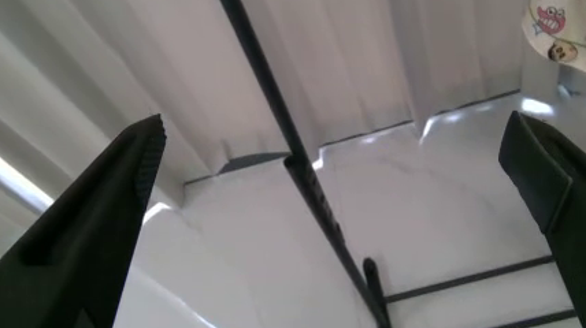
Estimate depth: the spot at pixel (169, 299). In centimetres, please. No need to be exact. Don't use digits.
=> One hundred forty-seven centimetres.
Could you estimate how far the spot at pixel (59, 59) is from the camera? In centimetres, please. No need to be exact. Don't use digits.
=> One hundred twenty-seven centimetres.
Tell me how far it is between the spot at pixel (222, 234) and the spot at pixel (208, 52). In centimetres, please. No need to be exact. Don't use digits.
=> Sixty-two centimetres.
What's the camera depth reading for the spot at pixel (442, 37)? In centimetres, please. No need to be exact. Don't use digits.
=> One hundred thirty-nine centimetres.
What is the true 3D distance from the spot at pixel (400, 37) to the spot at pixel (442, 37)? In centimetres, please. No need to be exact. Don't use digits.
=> Seventeen centimetres.
